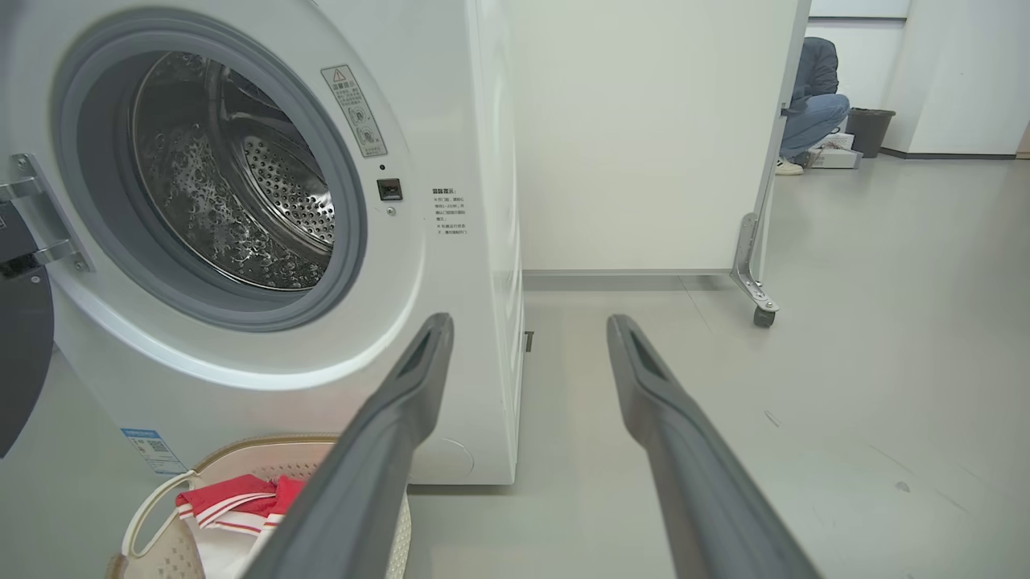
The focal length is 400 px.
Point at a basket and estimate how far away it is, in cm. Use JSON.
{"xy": [266, 457], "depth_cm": 46.5}
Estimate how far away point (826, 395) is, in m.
0.64
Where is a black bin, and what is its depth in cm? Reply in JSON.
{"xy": [867, 119], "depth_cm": 218.0}
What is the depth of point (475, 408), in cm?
43.4
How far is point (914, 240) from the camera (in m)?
1.17
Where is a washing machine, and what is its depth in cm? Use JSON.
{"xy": [259, 143], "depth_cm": 60.1}
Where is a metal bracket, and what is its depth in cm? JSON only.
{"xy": [742, 276], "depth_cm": 91.7}
